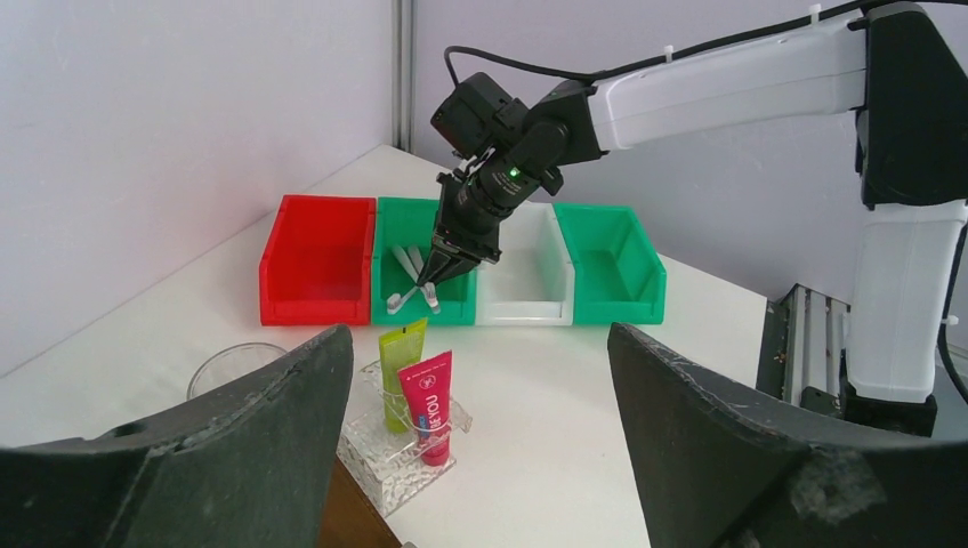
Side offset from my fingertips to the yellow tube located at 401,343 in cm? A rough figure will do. left: 7 centimetres
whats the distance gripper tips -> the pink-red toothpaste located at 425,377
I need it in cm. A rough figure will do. 26 centimetres
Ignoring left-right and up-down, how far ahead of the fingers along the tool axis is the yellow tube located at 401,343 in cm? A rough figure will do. 14 centimetres
